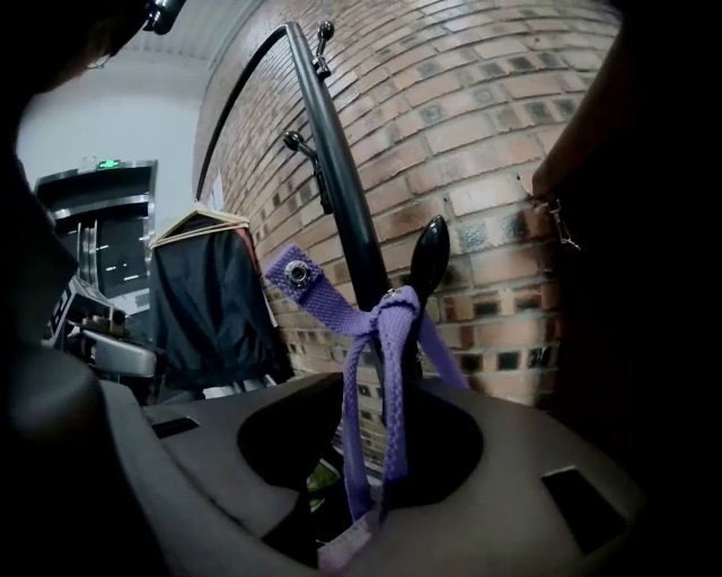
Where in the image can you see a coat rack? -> x=339, y=180
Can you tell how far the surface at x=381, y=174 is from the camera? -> 0.315m
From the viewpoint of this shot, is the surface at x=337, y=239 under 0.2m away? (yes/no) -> No
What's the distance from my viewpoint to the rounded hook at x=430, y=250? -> 0.092m
